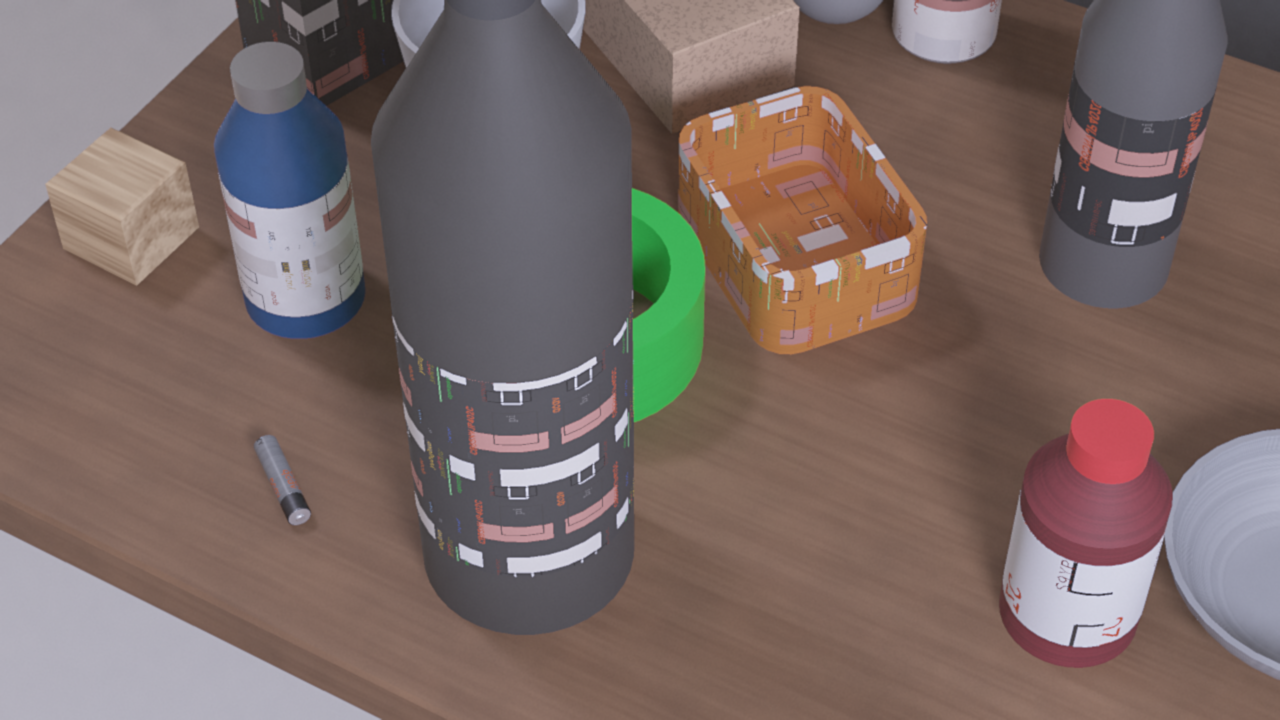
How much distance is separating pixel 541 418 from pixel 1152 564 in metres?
0.24

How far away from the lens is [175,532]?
93.5cm

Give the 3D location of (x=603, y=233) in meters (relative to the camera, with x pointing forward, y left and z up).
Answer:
(0.751, 0.012, 0.043)

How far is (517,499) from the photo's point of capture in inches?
32.81

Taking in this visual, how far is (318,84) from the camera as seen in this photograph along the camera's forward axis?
1094mm

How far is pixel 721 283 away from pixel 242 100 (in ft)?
0.78

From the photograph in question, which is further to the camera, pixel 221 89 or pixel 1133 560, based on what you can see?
pixel 221 89

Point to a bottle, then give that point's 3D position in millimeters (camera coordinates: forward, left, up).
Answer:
(288, 198), at (941, 148, 68)

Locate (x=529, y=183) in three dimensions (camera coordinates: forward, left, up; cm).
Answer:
(72.2, 3.6, 5.7)

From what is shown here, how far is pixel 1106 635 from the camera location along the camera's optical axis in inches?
34.42

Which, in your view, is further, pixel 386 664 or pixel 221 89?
pixel 221 89

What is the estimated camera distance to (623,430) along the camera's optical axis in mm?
844

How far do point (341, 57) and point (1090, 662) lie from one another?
1.542ft

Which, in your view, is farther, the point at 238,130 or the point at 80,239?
the point at 80,239

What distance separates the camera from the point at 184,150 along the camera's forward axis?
1.09 metres

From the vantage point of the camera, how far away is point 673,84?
1.07 metres

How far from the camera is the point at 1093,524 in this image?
82.8 cm

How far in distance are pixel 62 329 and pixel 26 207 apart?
3.962 ft
